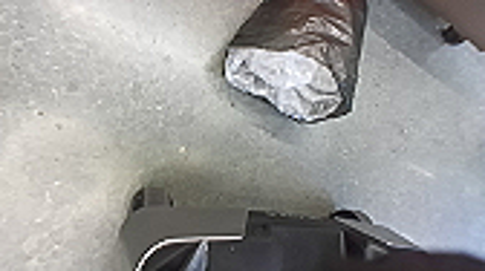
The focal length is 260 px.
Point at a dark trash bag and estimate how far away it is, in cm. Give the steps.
Pixel: (310, 33)
Opposite edges: (226, 61), (356, 61)
Apparent size = 356 − 226 = 130 px
True size ≈ 28.4 cm
Depth = focal length × true size ÷ apparent size = 260 × 28.4 ÷ 130 = 56.8 cm
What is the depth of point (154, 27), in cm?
62.3
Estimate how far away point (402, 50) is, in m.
0.98
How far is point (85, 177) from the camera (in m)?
0.57
